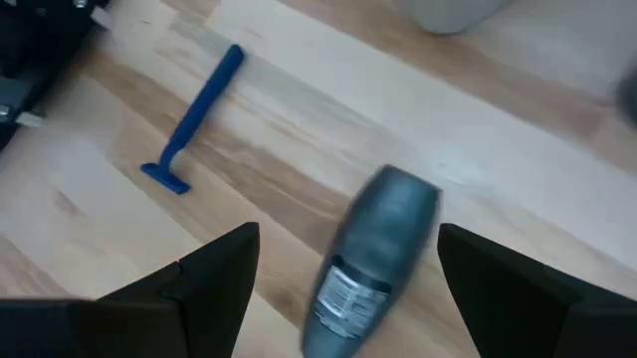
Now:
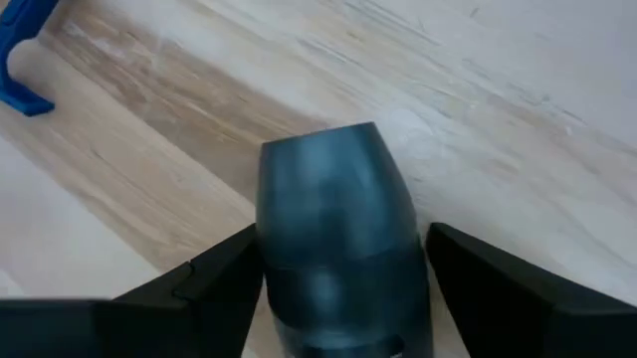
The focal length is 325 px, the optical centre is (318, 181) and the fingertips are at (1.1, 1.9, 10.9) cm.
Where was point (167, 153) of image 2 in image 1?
[261, 217]
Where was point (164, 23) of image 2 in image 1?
[258, 137]
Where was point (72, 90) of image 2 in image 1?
[203, 180]
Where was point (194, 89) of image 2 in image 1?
[276, 177]
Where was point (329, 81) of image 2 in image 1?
[358, 175]
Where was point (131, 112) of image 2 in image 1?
[239, 192]
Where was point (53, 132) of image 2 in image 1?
[192, 206]
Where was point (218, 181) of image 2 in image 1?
[292, 236]
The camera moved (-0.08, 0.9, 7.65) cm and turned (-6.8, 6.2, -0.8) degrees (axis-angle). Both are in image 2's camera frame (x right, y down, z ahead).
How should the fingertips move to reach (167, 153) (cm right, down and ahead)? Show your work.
In image 1: (261, 217)
Lens distortion: small
With the camera's turn undone = (261, 217) rotated by (6.8, -6.2, 0.8) degrees = (224, 178)
Disparity in x = 224 − 167 = 57 px
Pixels from centre = 224 − 318 = -94 px
Depth = (focal length × move right − pixels from centre × move ahead) / disparity = (325 × (-0.08) − (-94) × 7.65) / 57 = (-26 − (-719.1)) / 57 = 693.1 / 57 = 12.2 cm
Right of the camera = (x − centre x) × depth / focal length = (167 − 318) × 12.2 / 325 = -5.7 cm
Down from the camera = (y − centre y) × depth / focal length = (153 − 181) × 12.2 / 325 = -1.1 cm
From the fingertips = (right, down, depth) − fingertips = (-5.7, -1.1, 12.2) − (1.1, 1.9, 10.9) = (-6.8, -3.0, 1.3) cm
Would closing now pinch that exact spot? no
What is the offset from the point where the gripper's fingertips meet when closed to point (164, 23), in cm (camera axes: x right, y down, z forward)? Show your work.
In image 1: (258, 137)
Lens distortion: small
With the camera's turn undone = (258, 137) rotated by (6.8, -6.2, 0.8) degrees = (220, 94)
Disparity in y = 94 − 23 = 71 px
Pixels from centre = 94 − 181 = -87 px
Depth = (focal length × move down − pixels from centre × move ahead) / disparity = (325 × 0.9 − (-87) × 7.65) / 71 = (292.5 − (-665.55)) / 71 = 958.05 / 71 = 13.5 cm
Right of the camera ≈ -6.5 cm
Down from the camera ≈ -6.7 cm
From the fingertips = (right, down, depth) − fingertips = (-6.5, -6.7, 13.5) − (1.1, 1.9, 10.9) = (-7.6, -8.6, 2.6) cm
Would closing now pinch that exact spot? no
